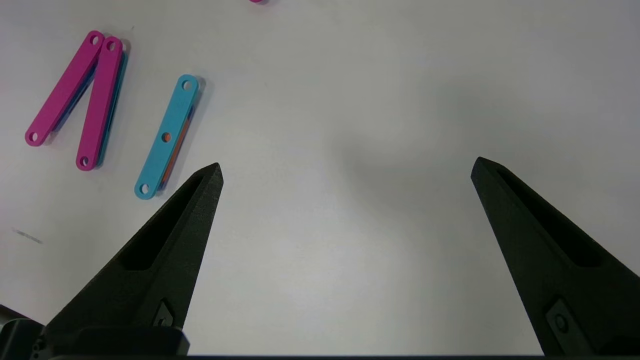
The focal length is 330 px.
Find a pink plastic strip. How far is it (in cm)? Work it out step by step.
Pixel: (83, 61)
Endpoints: (31, 145), (101, 33)
Size in the image = sqrt((101 - 31)**2 + (145 - 33)**2) = 132 px
Physical size ~ 12.9 cm
Distance from the camera = focal length * physical size / size in the image = 330 * 12.9 / 132 = 32.2 cm
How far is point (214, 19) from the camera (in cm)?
30.2
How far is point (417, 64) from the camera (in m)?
0.269
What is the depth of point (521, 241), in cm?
9.2
